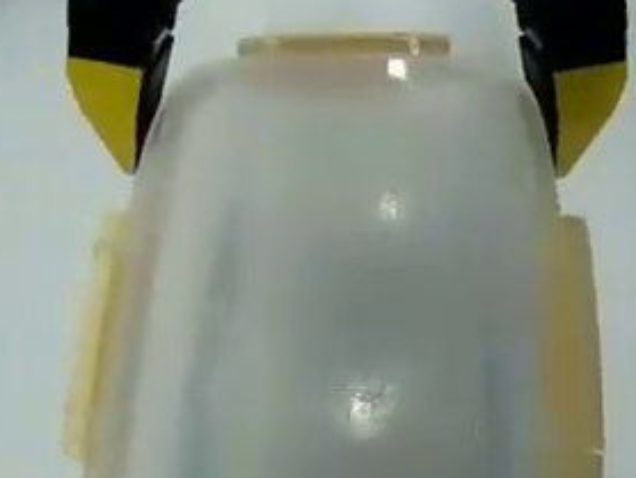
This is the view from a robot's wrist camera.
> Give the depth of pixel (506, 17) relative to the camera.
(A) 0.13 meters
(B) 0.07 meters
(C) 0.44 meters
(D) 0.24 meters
D
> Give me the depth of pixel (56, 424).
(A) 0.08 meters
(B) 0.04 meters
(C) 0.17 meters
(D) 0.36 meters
C
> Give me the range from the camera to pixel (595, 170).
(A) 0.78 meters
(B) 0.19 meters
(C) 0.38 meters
B
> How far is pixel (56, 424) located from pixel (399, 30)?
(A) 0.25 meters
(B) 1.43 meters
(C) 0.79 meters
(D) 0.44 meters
A
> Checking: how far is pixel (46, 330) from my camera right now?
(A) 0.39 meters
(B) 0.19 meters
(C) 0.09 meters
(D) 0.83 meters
B
